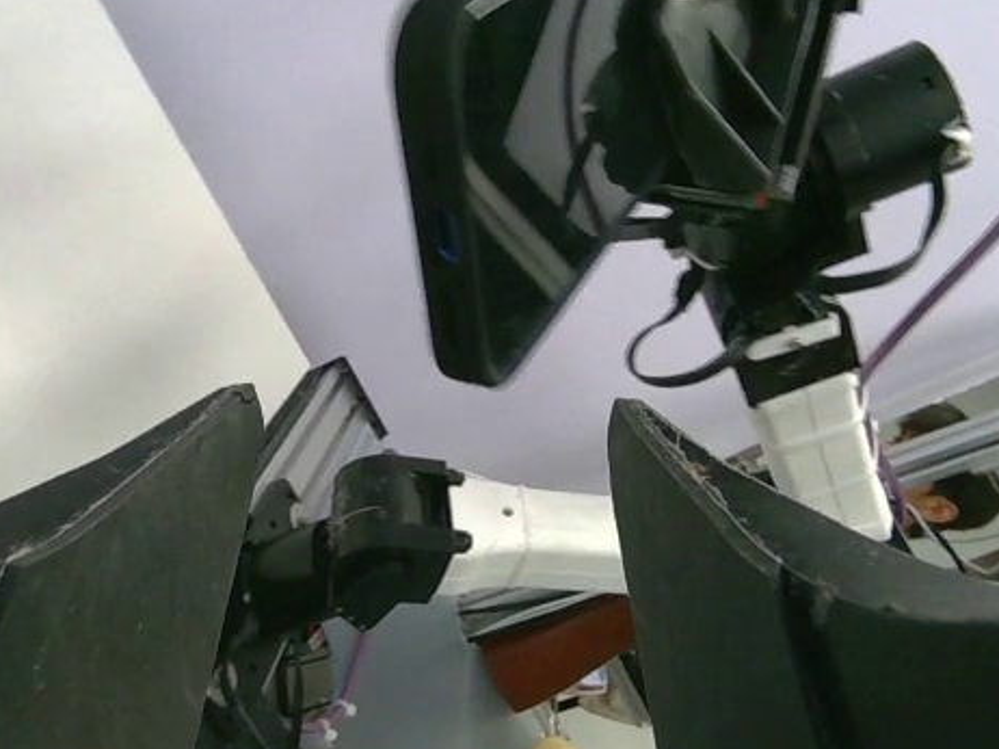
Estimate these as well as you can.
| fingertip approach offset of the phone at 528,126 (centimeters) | 3.9 |
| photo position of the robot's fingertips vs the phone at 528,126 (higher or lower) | lower |
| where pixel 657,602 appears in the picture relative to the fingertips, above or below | below |
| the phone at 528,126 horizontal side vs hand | right |
